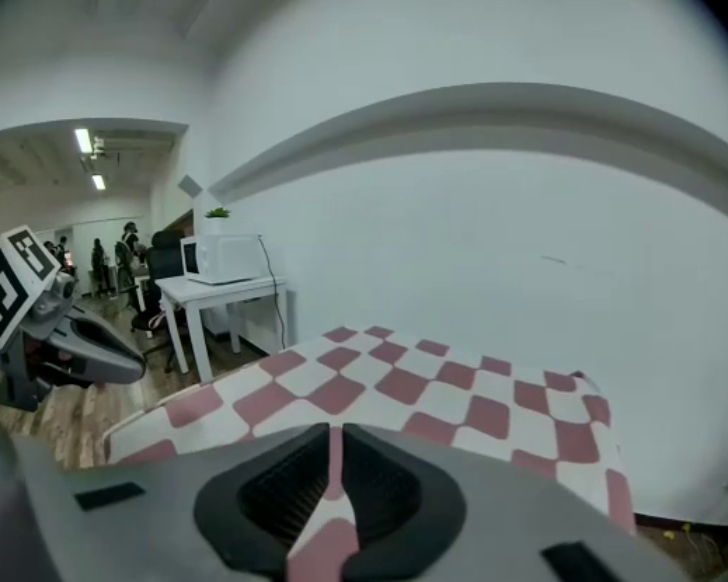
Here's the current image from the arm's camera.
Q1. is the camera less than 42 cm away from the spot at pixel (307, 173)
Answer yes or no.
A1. no

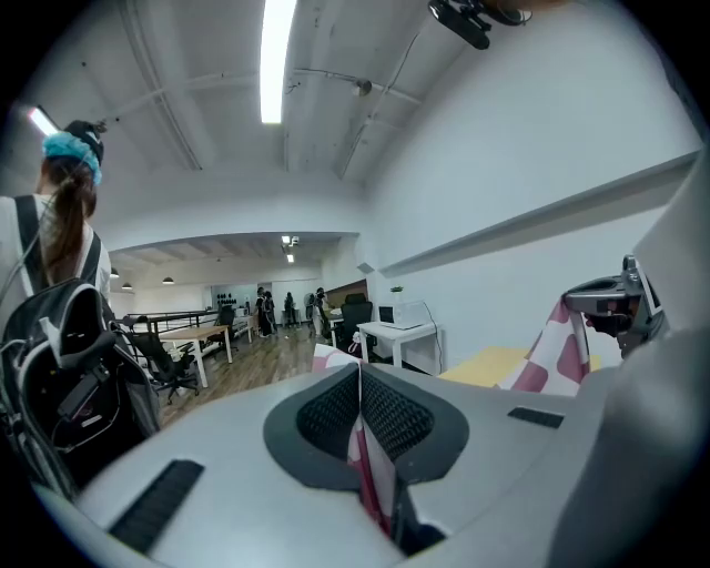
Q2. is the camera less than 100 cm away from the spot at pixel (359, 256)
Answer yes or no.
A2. no

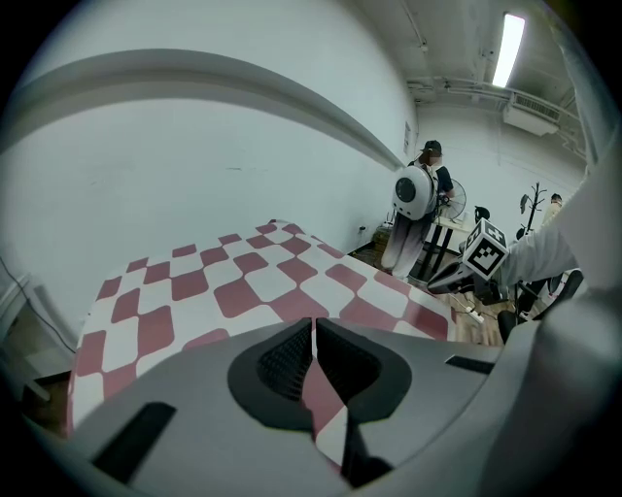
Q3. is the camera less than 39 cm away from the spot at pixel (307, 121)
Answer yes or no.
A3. no

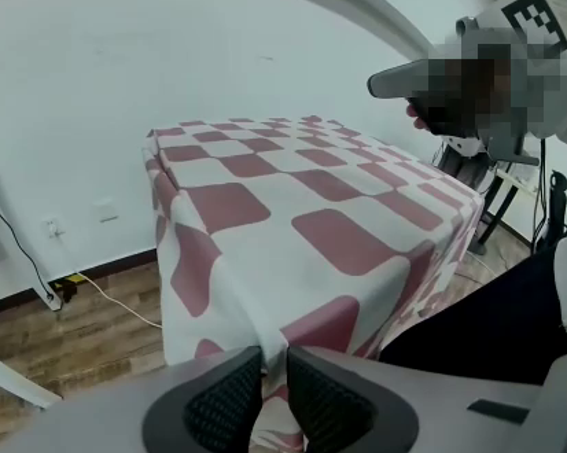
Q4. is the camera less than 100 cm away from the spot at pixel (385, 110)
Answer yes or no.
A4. no

